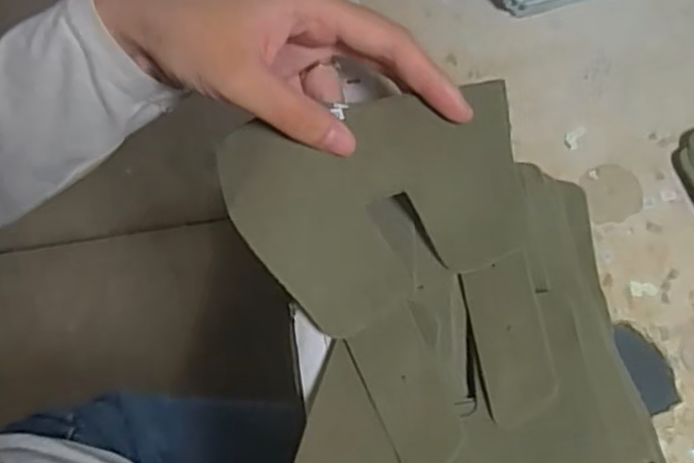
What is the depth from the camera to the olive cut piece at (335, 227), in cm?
30.2
